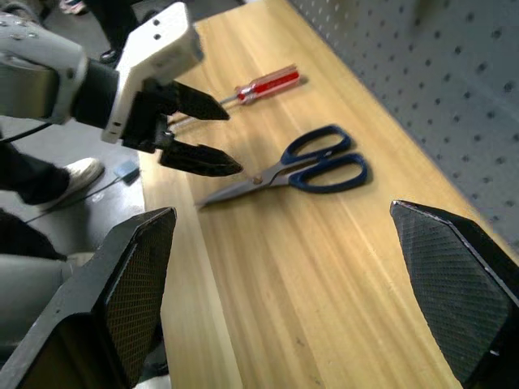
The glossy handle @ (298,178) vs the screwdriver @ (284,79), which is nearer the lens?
the glossy handle

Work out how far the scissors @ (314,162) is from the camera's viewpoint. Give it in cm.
33.5 centimeters

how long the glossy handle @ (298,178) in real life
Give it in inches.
3.0 inches

